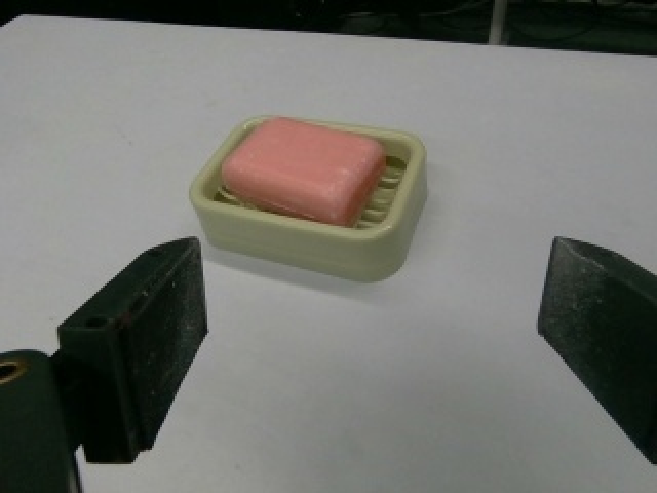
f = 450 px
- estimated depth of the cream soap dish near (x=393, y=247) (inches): 9
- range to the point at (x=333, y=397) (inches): 8
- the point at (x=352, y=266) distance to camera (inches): 9
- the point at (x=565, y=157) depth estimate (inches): 11
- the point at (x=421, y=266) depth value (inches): 9
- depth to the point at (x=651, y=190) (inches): 10
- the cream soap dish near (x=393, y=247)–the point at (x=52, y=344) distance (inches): 7
